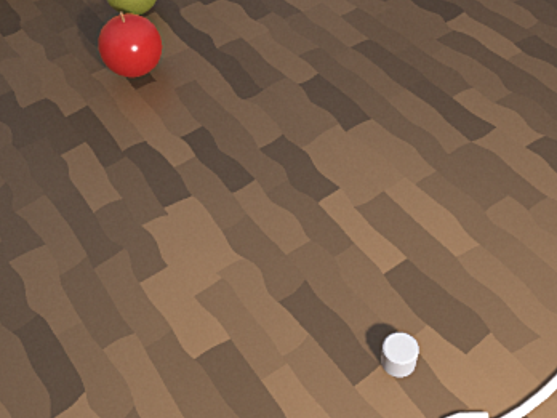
range to the surface at (68,192) = 63 centimetres
the surface at (440,301) distance from lens = 53 centimetres
depth of the cylinder seen at (399,354) = 48 centimetres
distance the surface at (60,215) to the cylinder seen at (399,354) = 34 centimetres
the surface at (152,42) to the surface at (440,301) straight line = 41 centimetres
